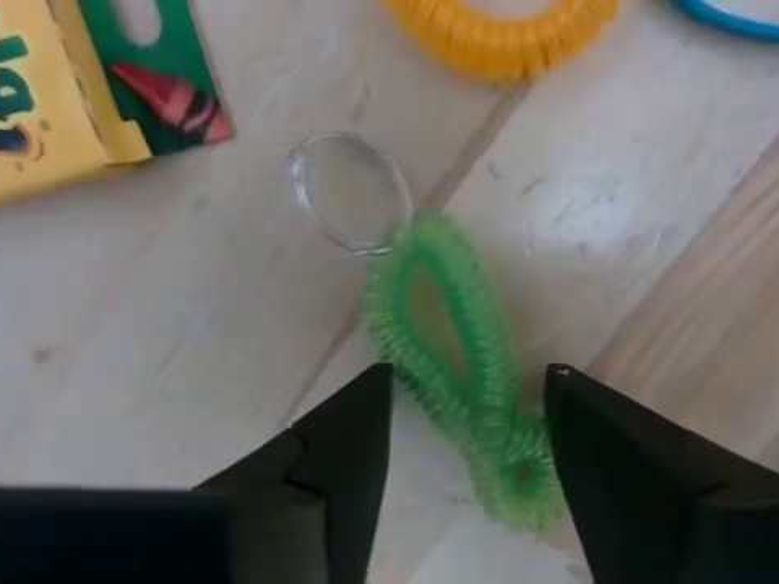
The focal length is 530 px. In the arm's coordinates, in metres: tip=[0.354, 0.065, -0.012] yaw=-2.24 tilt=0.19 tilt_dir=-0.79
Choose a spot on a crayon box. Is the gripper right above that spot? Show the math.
Crayon box: at (41, 104)
Spot straight below the gripper: (469, 384)
Offset right in the picture ≈ -0.075 m
Offset up in the picture ≈ 0.054 m
Picture right, in the arm's axes = (cos(yaw), sin(yaw)) = (cos(-2.24), sin(-2.24)) = (-0.620, -0.784)
Picture up, in the arm's axes = (-sin(yaw), cos(yaw)) = (0.784, -0.620)
Move = offset right × picture right + offset up × picture up = -0.075 × (-0.620, -0.784) + 0.054 × (0.784, -0.620) = (0.089, 0.025) m
New position = tip + move = (0.354, 0.065) + (0.089, 0.025) = (0.443, 0.090) m
Distance to move = √(0.089² + 0.025²) = 0.092 m
Lined up (within 0.02 m)? 0.092 ≥ 0.02, so no
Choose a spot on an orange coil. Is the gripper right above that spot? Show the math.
Orange coil: at (500, 49)
Spot straight below the gripper: (469, 384)
Offset right in the picture ≈ 0.005 m
Offset up in the picture ≈ 0.065 m
Picture right, in the arm's axes = (cos(yaw), sin(yaw)) = (cos(-2.24), sin(-2.24)) = (-0.620, -0.784)
Picture up, in the arm's axes = (-sin(yaw), cos(yaw)) = (0.784, -0.620)
Move = offset right × picture right + offset up × picture up = 0.005 × (-0.620, -0.784) + 0.065 × (0.784, -0.620) = (0.048, -0.044) m
New position = tip + move = (0.354, 0.065) + (0.048, -0.044) = (0.402, 0.021) m
Distance to move = √(0.048² + (-0.044)²) = 0.065 m
Lined up (within 0.02 m)? 0.065 ≥ 0.02, so no
